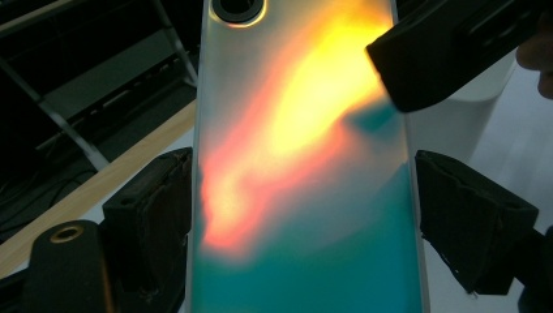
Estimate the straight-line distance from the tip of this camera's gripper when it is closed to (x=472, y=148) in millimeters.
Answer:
213

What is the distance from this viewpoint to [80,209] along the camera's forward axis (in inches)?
15.77

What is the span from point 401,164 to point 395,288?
0.036 meters

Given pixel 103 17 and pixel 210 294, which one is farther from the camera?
pixel 103 17

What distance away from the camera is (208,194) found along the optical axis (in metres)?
0.083

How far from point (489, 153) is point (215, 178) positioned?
30.7 cm

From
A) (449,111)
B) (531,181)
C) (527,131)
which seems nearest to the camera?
(449,111)

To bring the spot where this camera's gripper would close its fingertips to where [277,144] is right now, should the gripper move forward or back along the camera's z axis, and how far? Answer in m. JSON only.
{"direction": "back", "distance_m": 0.028}

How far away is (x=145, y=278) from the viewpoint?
2.55 inches

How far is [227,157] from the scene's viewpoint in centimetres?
8.5

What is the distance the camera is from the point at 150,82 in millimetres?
2068

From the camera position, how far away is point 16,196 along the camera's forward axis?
4.918 ft

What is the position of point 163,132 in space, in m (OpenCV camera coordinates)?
(-0.195, -0.042, 0.487)

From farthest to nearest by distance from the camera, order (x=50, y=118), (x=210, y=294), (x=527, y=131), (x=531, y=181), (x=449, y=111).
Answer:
(x=50, y=118), (x=527, y=131), (x=531, y=181), (x=449, y=111), (x=210, y=294)

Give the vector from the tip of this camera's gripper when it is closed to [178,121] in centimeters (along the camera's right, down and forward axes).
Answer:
(-18.4, -6.9, 38.6)

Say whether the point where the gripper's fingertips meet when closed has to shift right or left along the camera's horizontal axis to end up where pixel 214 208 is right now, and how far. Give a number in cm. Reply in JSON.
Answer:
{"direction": "left", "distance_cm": 2.8}

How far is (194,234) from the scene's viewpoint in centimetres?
8.2

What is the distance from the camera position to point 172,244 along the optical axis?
0.076m

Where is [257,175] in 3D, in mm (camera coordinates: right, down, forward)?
(-6, 5, 83)

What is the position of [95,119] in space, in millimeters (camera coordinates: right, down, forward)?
(-1207, -251, 1879)

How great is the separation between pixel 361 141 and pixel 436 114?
0.186 meters

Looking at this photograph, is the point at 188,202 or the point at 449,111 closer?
the point at 188,202

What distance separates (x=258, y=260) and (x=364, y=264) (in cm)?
3.0

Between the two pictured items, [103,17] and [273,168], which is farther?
[103,17]

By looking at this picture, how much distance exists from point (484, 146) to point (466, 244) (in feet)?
0.922

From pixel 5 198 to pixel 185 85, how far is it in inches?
46.02

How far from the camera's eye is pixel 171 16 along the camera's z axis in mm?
1716
